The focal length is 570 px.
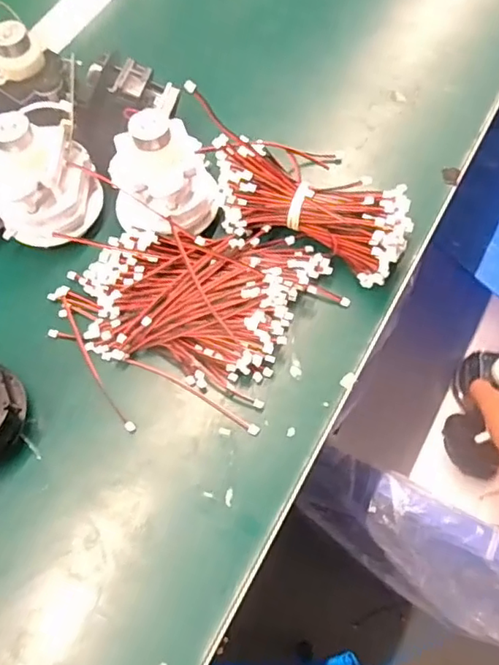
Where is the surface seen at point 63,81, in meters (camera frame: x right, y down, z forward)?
(-0.129, -0.174, 0.389)

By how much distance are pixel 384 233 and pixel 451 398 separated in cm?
34.3

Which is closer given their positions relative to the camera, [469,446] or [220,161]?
[220,161]

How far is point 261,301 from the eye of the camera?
1.131 feet

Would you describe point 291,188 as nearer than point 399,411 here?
Yes

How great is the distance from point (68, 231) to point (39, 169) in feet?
0.171

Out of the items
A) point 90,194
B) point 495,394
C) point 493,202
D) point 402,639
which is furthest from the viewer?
point 402,639

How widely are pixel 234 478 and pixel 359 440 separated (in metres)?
0.309

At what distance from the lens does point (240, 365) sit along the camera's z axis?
34.0 cm

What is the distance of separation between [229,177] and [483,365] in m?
0.360

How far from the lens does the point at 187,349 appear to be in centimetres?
35.0

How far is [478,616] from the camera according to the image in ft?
1.597

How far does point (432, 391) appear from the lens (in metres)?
0.634

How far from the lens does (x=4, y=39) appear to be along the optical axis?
14.18 inches

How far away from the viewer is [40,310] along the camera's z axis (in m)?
0.373

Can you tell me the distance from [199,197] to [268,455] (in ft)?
0.557

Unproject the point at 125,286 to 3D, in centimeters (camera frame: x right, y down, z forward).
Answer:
(-7.7, -2.9, 34.8)

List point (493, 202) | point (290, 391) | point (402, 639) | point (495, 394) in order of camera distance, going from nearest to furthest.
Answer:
point (290, 391) < point (495, 394) < point (493, 202) < point (402, 639)

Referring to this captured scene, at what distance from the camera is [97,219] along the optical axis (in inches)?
15.52

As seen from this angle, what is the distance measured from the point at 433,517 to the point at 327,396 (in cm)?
19.2

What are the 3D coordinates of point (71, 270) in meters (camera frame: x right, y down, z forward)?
(-0.120, -0.042, 0.380)

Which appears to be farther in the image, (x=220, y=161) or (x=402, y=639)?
(x=402, y=639)

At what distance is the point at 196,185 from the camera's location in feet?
1.199
